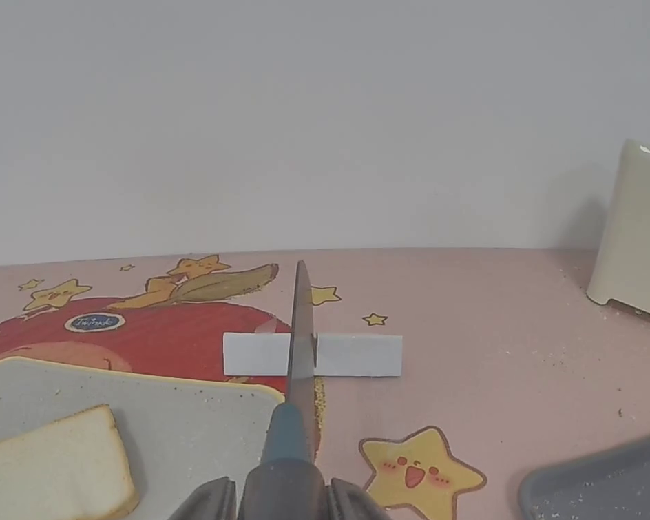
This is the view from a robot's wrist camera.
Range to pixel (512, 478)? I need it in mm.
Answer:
About 148 millimetres.
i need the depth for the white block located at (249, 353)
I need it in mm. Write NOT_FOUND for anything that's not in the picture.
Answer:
About 222 millimetres.
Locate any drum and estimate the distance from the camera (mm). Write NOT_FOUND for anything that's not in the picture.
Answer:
NOT_FOUND
